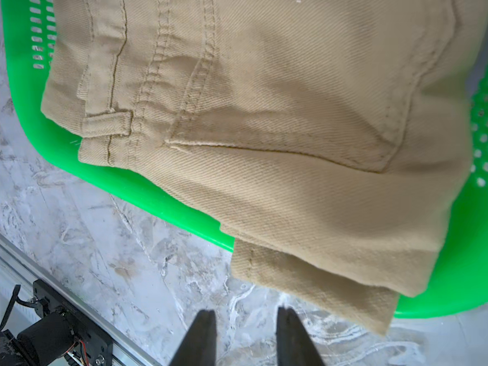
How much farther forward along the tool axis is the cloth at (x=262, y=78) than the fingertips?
Measured along the approach axis, the fingertips are short of the cloth at (x=262, y=78) by 8.7 cm.
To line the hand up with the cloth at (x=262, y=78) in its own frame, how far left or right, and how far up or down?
The sideways and vertical offset from the gripper's axis to the cloth at (x=262, y=78) is 0.7 cm to the right and 6.1 cm up.
